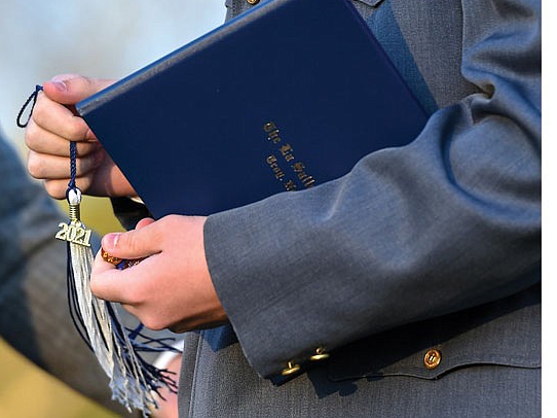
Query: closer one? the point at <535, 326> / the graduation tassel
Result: the point at <535, 326>
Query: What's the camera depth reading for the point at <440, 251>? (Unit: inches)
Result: around 38.3 inches
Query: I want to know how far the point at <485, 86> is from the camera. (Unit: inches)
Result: around 39.8 inches
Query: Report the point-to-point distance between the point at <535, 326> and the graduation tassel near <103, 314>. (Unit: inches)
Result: around 12.6 inches
